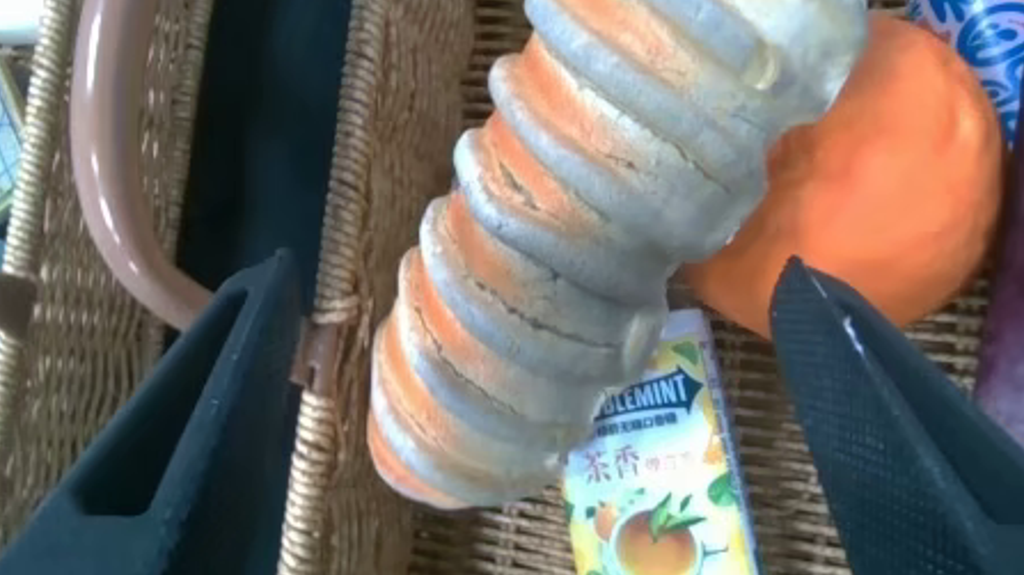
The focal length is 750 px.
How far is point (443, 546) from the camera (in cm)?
23.1
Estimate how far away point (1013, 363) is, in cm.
14.3
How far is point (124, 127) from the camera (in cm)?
13.9
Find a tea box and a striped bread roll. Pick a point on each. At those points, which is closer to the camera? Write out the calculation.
Tea box: at (667, 498), depth ≈ 17.0 cm
Striped bread roll: at (610, 200), depth ≈ 12.7 cm
Depths: 12.7 < 17.0
Answer: striped bread roll
